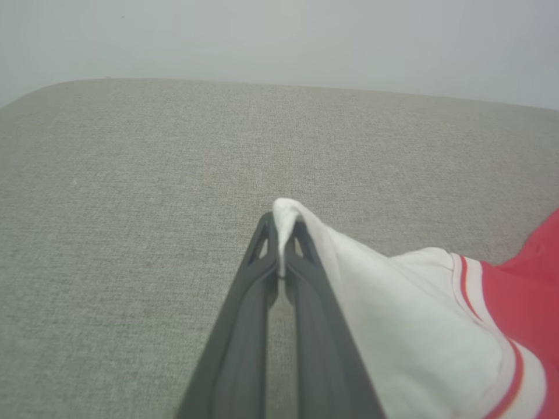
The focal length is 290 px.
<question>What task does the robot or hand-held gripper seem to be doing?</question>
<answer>Handling or folding a cloth</answer>
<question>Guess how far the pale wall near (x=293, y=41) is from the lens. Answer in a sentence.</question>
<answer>The distance between the camera and the pale wall near (x=293, y=41) comes out to 51.7 cm.</answer>
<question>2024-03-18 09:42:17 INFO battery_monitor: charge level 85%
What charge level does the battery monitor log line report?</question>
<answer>The log line reports a charge level of 85%.</answer>
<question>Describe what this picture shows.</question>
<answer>A dark gripper pinches a white and red piece of fabric above a grey textured surface, with a pale background behind it.</answer>
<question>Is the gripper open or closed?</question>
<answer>Closed, pinching fabric</answer>
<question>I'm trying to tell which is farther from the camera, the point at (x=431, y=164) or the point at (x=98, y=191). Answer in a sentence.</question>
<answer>Of the point at (x=431, y=164) and the point at (x=98, y=191), the camera is farther from the point at (x=431, y=164).</answer>
